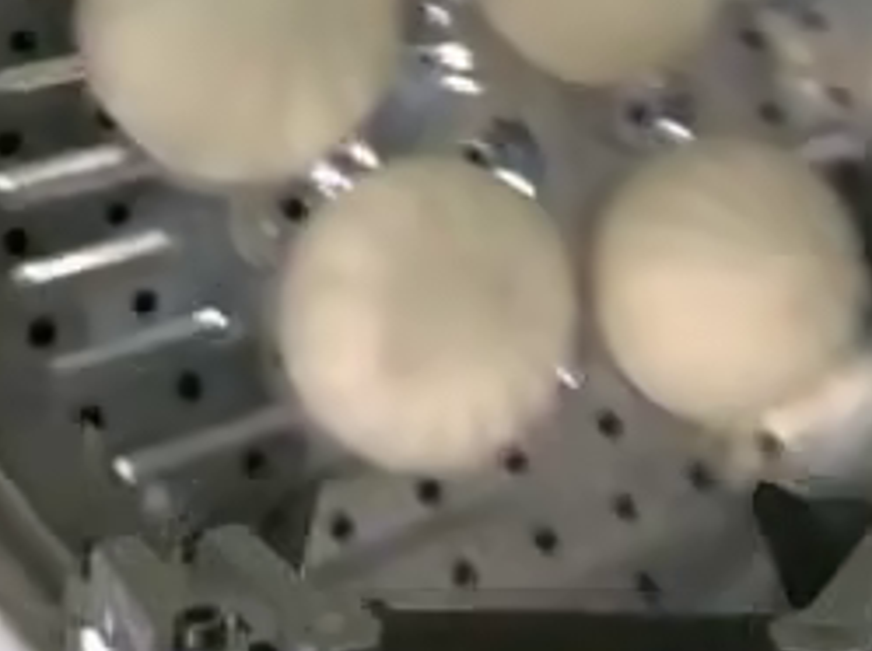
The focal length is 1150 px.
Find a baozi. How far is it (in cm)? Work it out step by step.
Position in the image: (425, 306)
Edges: (330, 432), (528, 196)
Size in pixels = √((528 - 330)² + (432 - 196)²) = 308 px
Actual size ≈ 7.3 cm
Distance from the camera = focal length × actual size / size in pixels = 1150 × 7.3 / 308 = 27.3 cm
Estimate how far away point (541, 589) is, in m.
0.302
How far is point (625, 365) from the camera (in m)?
0.297
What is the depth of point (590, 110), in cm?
32.2
